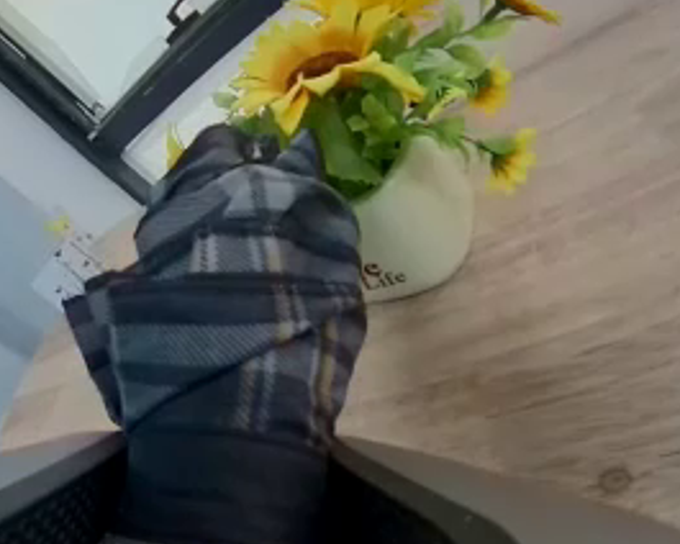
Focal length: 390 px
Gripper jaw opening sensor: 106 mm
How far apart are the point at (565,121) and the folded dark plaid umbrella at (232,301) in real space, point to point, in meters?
0.266

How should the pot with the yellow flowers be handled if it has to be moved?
Gently, keeping it upright

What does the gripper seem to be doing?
Grasping or moving a folded plaid item

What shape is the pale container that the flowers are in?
It is rounded, with curved sides.

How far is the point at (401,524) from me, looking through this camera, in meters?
0.080

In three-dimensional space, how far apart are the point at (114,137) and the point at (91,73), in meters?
0.202

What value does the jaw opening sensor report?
The jaw opening sensor reports 106 mm.

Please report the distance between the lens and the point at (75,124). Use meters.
0.873

